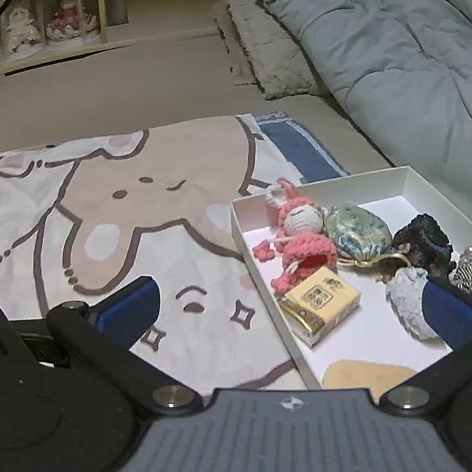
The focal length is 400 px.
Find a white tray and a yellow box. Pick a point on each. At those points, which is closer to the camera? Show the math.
White tray: at (425, 189), depth: about 53.0 cm
Yellow box: at (321, 300), depth: about 37.8 cm
Compare the depths: 37.8 < 53.0
Closer to the camera: yellow box
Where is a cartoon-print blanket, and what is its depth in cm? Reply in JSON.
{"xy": [52, 225], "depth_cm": 46.9}
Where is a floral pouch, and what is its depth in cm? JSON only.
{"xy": [356, 231], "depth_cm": 43.9}
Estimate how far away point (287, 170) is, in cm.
58.8
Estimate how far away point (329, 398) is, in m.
0.061
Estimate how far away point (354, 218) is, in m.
0.462
